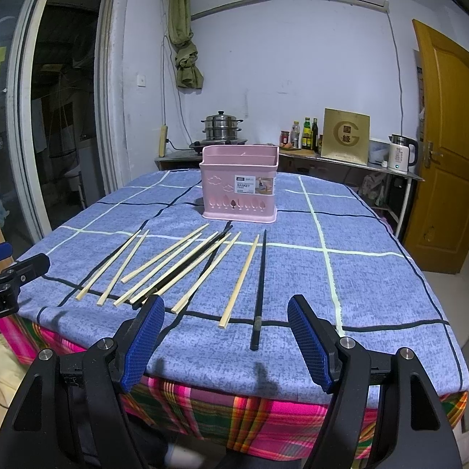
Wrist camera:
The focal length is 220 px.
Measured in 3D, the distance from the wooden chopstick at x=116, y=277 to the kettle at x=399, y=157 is 149.7 centimetres.
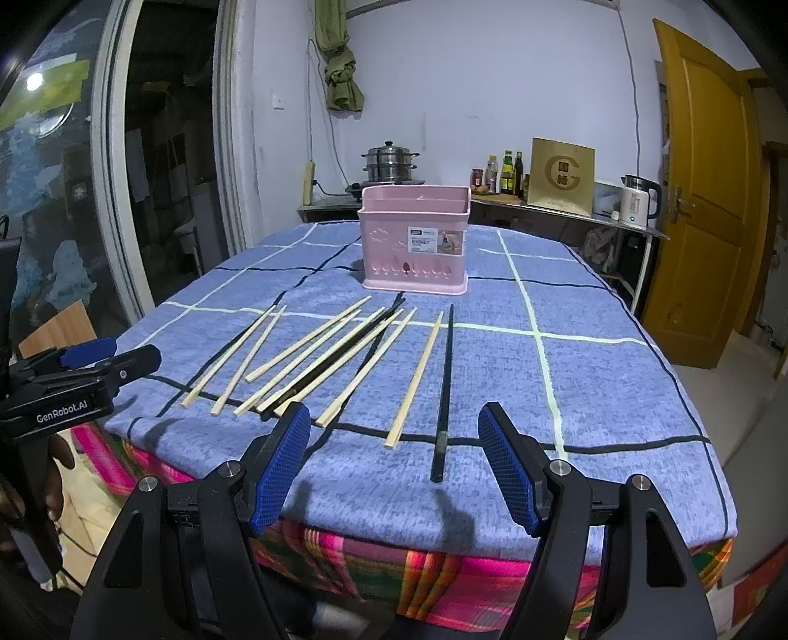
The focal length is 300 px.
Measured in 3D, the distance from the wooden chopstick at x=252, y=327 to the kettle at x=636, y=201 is 146.8 centimetres.
